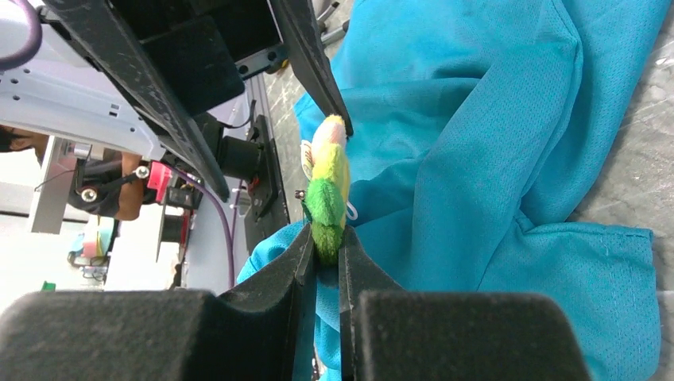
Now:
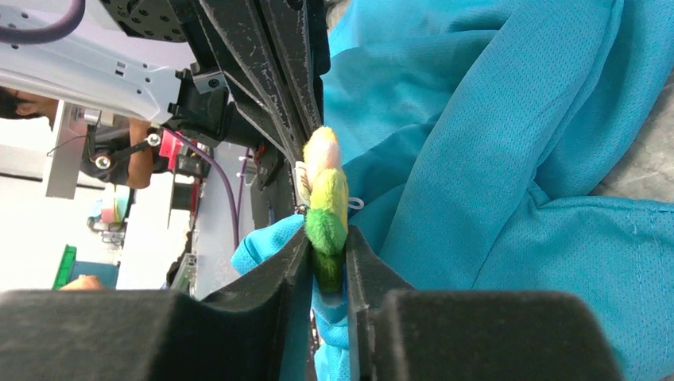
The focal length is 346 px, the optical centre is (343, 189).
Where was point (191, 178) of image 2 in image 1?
[181, 210]
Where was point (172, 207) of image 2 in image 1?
[161, 239]
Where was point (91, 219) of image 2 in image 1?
[71, 254]
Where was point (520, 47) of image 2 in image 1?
[499, 94]
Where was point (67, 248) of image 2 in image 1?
[46, 284]
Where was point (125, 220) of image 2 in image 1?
[108, 254]
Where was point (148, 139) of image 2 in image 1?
[136, 171]
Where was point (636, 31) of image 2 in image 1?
[594, 81]
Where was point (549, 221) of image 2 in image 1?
[534, 246]
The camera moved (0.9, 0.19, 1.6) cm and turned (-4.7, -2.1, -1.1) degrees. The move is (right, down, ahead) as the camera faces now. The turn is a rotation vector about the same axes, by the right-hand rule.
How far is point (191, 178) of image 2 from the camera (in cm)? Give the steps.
In image 1: (181, 210)
Lens distortion: small
With the camera's turn undone = (181, 210) rotated by (4.7, 2.1, 1.1) degrees = (196, 179)
Shift in x = 196 - 191 = 5 px, too small to triangulate
Depth by eye ~ 99.2 cm
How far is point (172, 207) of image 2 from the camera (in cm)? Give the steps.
In image 1: (161, 239)
Lens distortion: small
With the camera's turn undone = (161, 239) rotated by (4.7, 2.1, 1.1) degrees = (178, 206)
Shift in x = 178 - 172 = 6 px, too small to triangulate
Depth by eye ~ 94.3 cm
